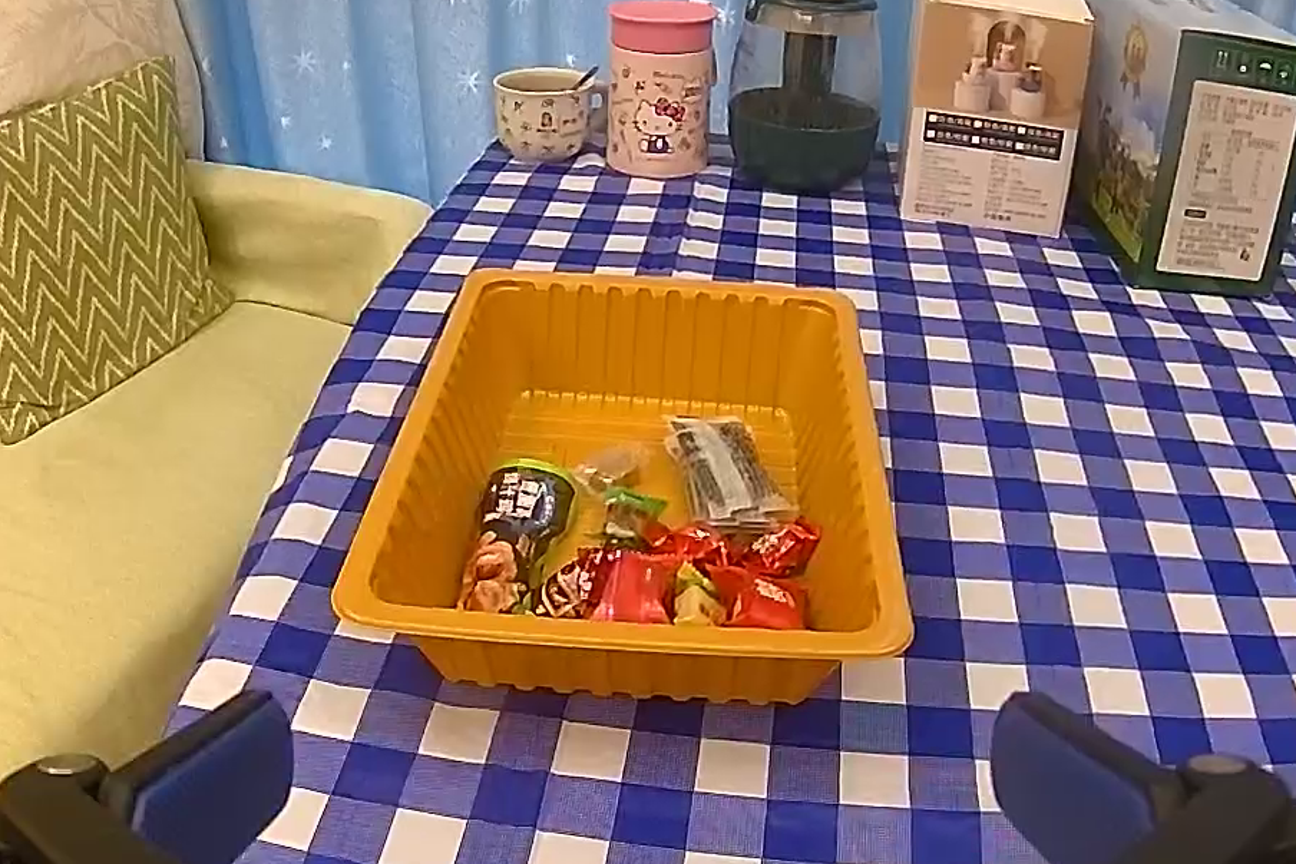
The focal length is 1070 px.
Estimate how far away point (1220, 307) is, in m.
0.727
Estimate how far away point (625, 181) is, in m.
0.875
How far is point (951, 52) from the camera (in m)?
0.758
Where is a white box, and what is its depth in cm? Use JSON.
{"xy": [992, 109], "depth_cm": 77.4}
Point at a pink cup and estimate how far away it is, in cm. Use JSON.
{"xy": [660, 88], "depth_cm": 85.3}
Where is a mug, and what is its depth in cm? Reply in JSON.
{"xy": [548, 116], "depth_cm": 88.2}
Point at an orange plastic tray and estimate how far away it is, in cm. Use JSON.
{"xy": [660, 324], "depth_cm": 59.8}
